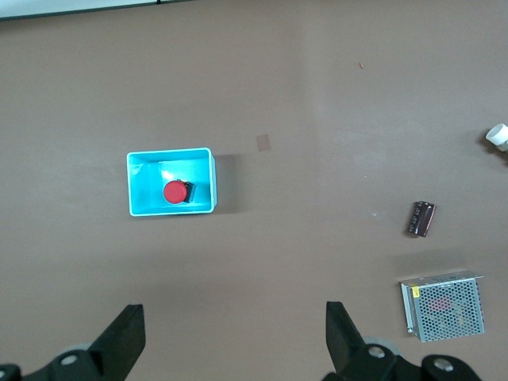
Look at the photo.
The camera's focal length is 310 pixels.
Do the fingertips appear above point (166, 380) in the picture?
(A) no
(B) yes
B
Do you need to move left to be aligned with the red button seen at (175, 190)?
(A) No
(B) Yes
B
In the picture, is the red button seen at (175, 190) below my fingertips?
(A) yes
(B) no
B
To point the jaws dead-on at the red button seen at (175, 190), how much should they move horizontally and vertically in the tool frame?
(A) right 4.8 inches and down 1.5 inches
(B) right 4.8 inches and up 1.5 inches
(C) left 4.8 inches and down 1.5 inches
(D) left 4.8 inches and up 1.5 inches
D
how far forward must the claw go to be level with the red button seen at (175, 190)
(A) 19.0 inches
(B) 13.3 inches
B
